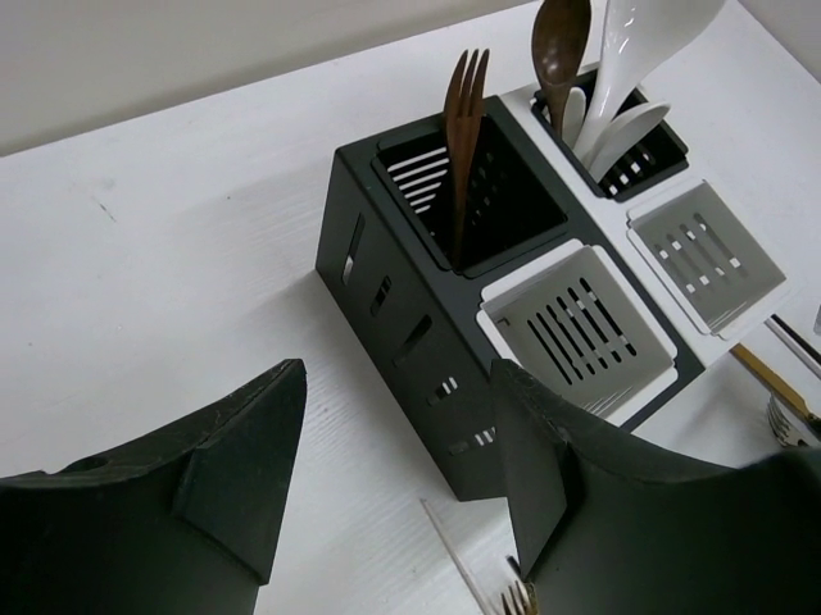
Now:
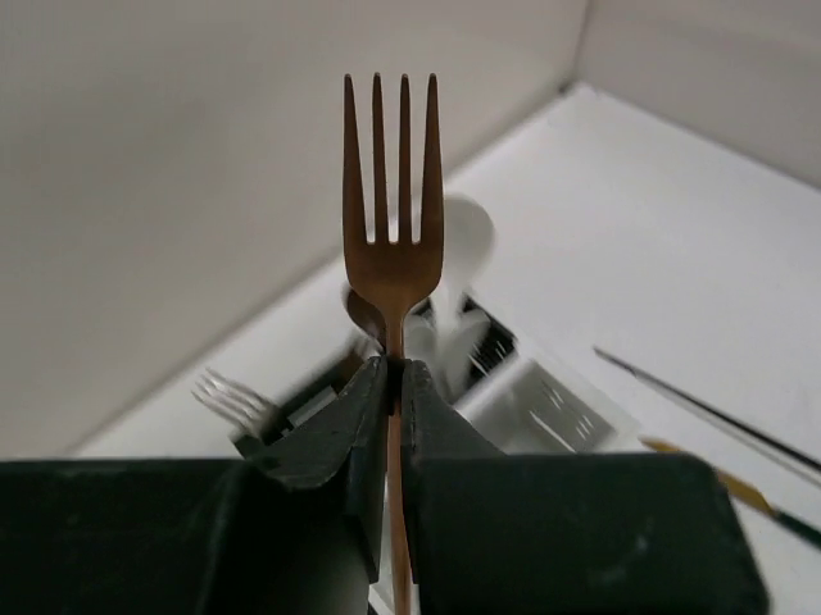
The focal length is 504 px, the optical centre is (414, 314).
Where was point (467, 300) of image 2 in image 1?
[631, 97]
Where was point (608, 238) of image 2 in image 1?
[699, 122]
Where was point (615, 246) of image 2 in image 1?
[704, 132]
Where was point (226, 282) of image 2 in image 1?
out of view
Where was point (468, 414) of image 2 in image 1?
[635, 211]
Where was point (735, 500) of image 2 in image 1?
[777, 401]
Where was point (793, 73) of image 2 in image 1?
out of view
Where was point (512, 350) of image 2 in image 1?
[677, 162]
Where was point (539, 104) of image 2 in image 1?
out of view
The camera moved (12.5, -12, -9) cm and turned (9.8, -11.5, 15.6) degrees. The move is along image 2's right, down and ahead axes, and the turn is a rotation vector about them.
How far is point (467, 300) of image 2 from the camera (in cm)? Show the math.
In image 1: (631, 97)
Lens distortion: small
Without the rotation = (631, 97) rotated by (-9.8, 11.5, -15.6) degrees = (682, 112)
Parallax in x = 682 - 467 = 215 px
Pixels from centre = 682 - 414 = 268 px
Depth = (focal length · move right - pixels from centre · move ahead) / parallax = (504 · 12.5 - 268 · (-9)) / 215 = (6300 - (-2412)) / 215 = 8712 / 215 = 40.5 cm
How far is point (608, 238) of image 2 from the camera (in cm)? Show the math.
In image 1: (699, 122)
Lens distortion: small
Without the rotation = (699, 122) rotated by (-9.8, 11.5, -15.6) degrees = (766, 110)
Parallax in x = 766 - 608 = 158 px
Pixels from centre = 766 - 414 = 352 px
Depth = (focal length · move right - pixels from centre · move ahead) / parallax = (504 · 12.5 - 352 · (-9)) / 158 = (6300 - (-3168)) / 158 = 9468 / 158 = 59.9 cm
